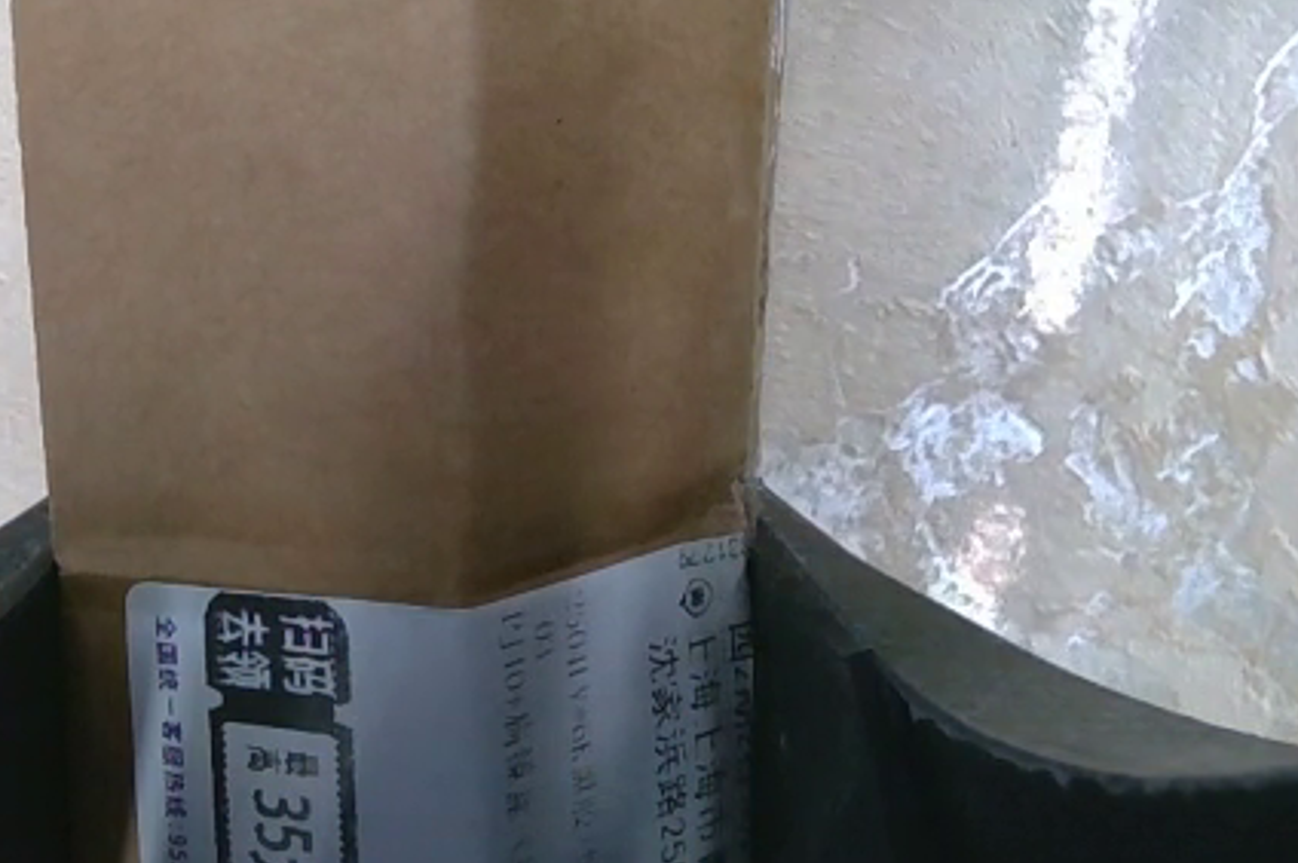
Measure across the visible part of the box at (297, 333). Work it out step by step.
Actual span ≈ 6.4 cm
Opposite edges: (38, 333), (757, 333)
Apparent span = 757 − 38 = 719 px
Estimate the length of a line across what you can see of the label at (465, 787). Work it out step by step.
Actual span ≈ 5.4 cm
Opposite edges: (140, 806), (748, 772)
Apparent span = √((748 − 140)² + (806 − 772)²) = 609 px
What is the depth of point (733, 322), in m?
0.11
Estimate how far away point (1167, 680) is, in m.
0.18
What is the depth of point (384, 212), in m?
0.09
